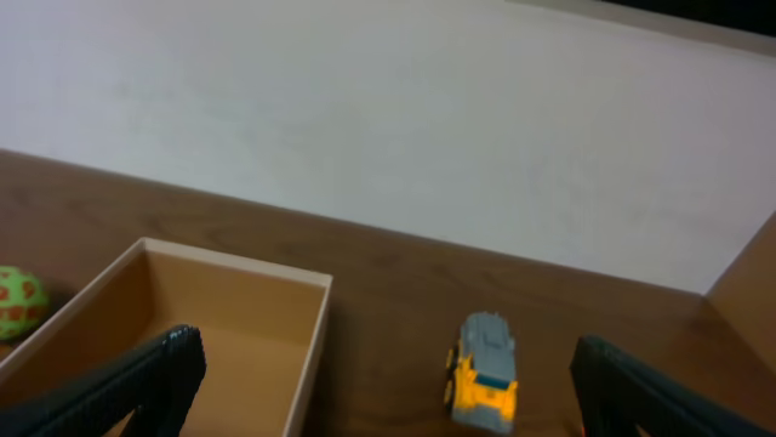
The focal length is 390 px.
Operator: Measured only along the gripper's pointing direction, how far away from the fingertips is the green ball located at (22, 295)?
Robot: 212 mm
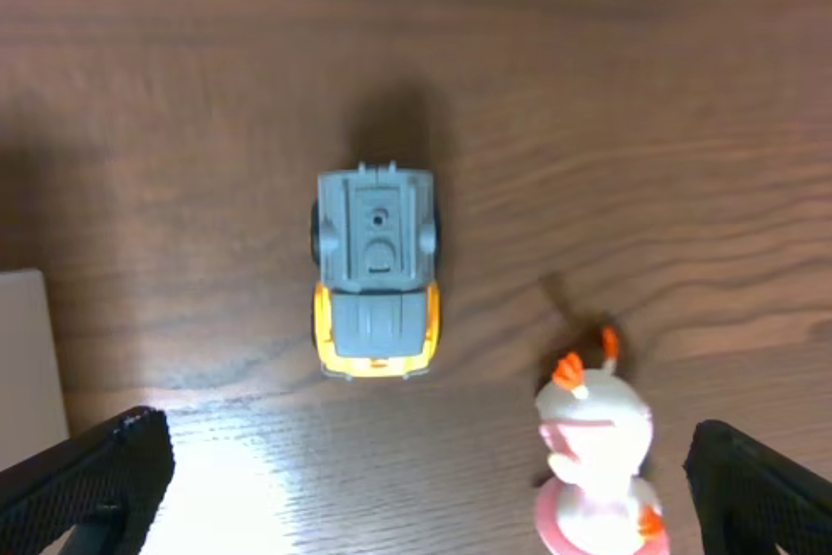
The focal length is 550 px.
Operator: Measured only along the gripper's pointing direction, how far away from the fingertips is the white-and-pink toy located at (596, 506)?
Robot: 128 mm
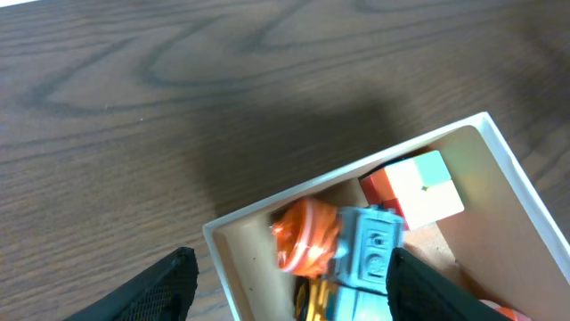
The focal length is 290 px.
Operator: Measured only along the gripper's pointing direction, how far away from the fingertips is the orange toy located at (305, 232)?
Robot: 75 mm
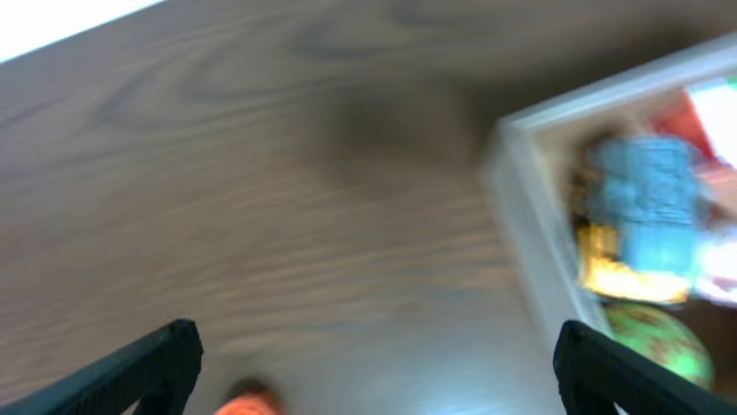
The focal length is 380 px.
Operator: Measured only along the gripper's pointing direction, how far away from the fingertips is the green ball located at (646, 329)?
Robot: 87 mm
